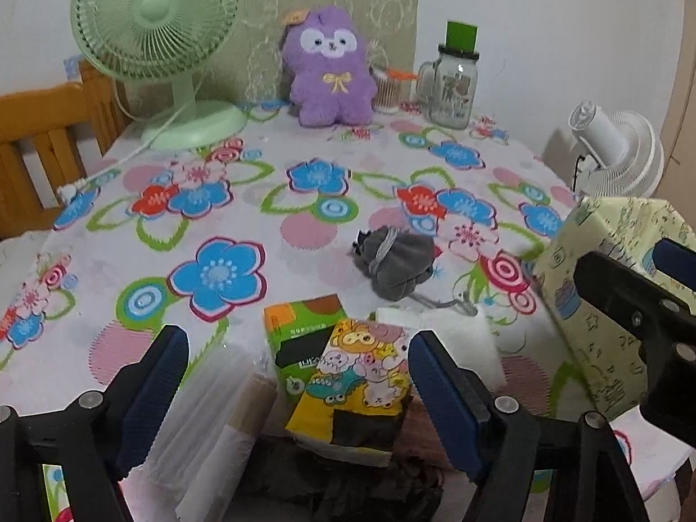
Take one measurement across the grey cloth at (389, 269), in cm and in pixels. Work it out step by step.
True size: about 5.4 cm
Opposite edges: (383, 297), (399, 231)
Apparent size = sqrt((399 - 383)^2 + (297 - 231)^2) = 68 px
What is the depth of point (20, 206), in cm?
63.6
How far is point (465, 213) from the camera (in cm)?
34.6
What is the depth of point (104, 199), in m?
0.38
